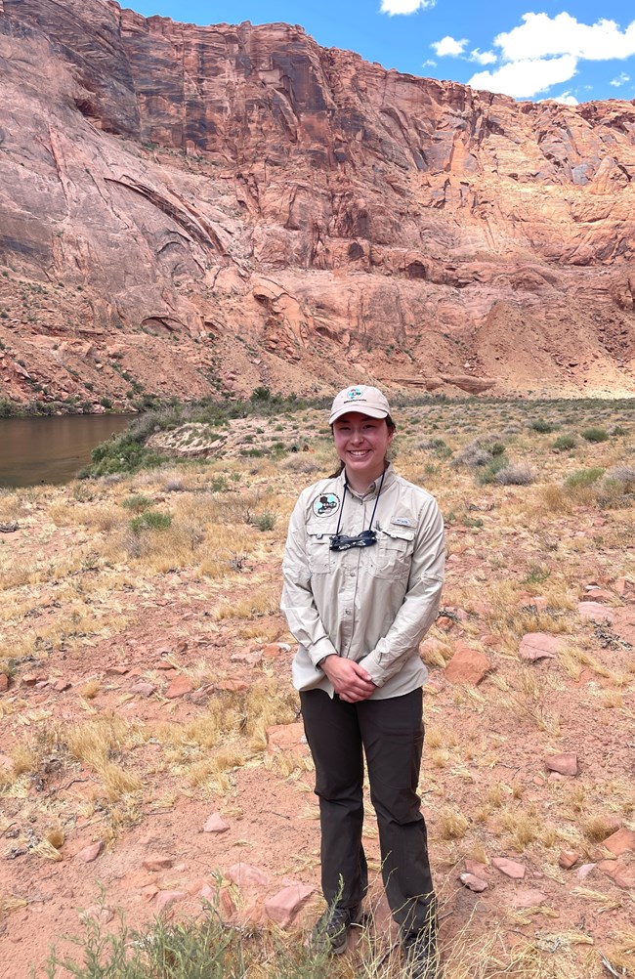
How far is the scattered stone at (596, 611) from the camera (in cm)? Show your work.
Edges: (577, 609), (614, 615)
Real size ≈ 32.9 cm
Apparent size = √((614 - 577)² + (615 - 609)²) = 37 px
Focal length ≈ 550 px
Distance = focal length · real size / apparent size = 550 · 32.9 / 37 = 489.1 cm
